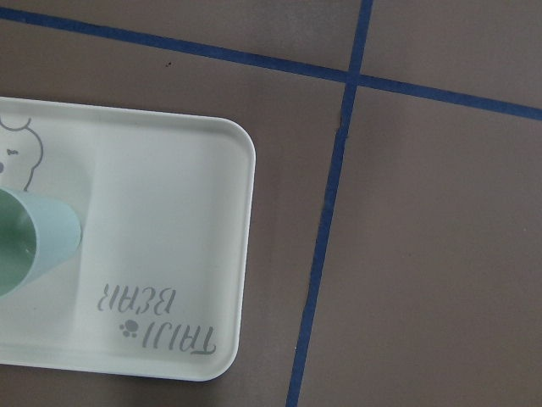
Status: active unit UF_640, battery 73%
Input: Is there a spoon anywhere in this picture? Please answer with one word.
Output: No
Input: Find the distance between the tray @ x=161, y=203 and the camera.
Output: 0.339 m.
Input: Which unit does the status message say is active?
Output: UF_640
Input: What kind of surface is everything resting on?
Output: A brown surface with dark blue lines
Input: distance between the surface at x=288, y=349 and the tray @ x=161, y=203?
Output: 0.170 m.
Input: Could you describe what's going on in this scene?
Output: A white rectangular tray with rounded corners sits at the left, partly out of frame, with a pale green cup lying on its side on it. The tray has a simple animal drawing and the upside-down words TAIJI BEAR with a paw print. The brown surface around it is crossed by dark blue lines.
Input: is the surface at x=373, y=312 closer than 0.8 m to the camera
Yes or no?
Output: Yes.
